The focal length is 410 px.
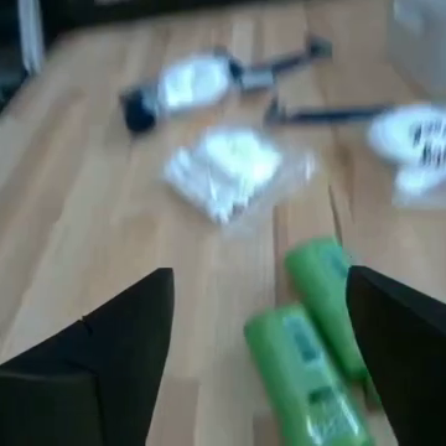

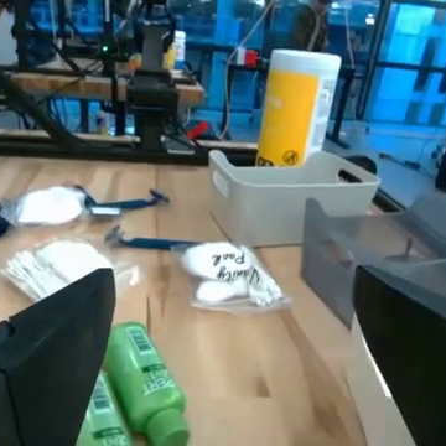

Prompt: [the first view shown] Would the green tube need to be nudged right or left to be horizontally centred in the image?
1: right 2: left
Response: 2

